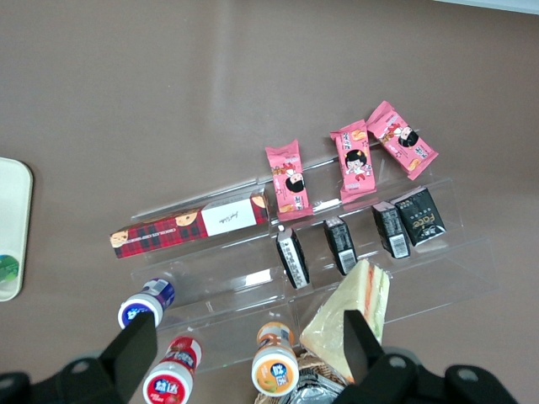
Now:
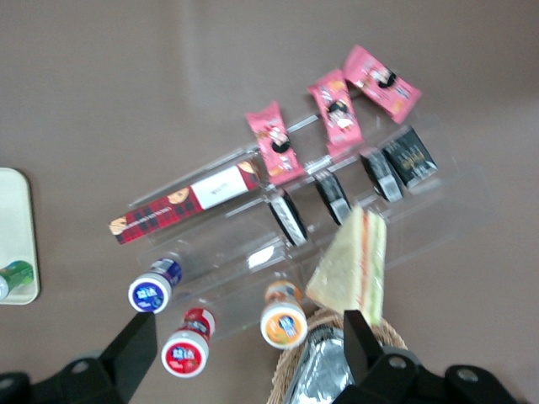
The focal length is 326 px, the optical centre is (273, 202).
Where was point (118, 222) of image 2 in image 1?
[119, 235]
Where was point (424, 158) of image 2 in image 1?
[436, 222]
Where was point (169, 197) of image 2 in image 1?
[176, 218]
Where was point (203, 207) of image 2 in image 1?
[209, 234]
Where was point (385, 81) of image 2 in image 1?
[405, 138]
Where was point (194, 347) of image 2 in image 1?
[178, 381]
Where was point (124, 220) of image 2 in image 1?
[126, 234]
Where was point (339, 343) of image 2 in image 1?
[322, 390]
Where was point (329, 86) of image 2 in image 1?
[352, 135]
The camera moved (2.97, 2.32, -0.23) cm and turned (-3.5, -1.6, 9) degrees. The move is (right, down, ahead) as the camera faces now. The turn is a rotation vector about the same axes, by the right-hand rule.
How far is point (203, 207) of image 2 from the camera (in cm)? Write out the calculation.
Match in image 1: (209, 234)
Lens distortion: small
With the camera's turn undone = (209, 234) rotated by (3.5, 1.6, -9) degrees = (223, 223)
Shift in x = 223 − 203 = 20 px
Pixels from centre = 223 − 273 = -50 px
Depth = (focal length × move right − pixels from centre × move ahead) ÷ shift = (326 × 2.97 − (-50) × (-0.23)) ÷ 20 = (968.22 − 11.5) ÷ 20 = 956.72 ÷ 20 = 47.8 cm
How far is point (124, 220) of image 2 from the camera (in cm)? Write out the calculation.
Match in image 1: (126, 234)
Lens distortion: small
With the camera's turn undone = (126, 234) rotated by (3.5, 1.6, -9) degrees = (143, 235)
Shift in x = 143 − 124 = 19 px
Pixels from centre = 143 − 273 = -130 px
Depth = (focal length × move right − pixels from centre × move ahead) ÷ shift = (326 × 2.97 − (-130) × (-0.23)) ÷ 19 = (968.22 − 29.9) ÷ 19 = 938.32 ÷ 19 = 49.4 cm
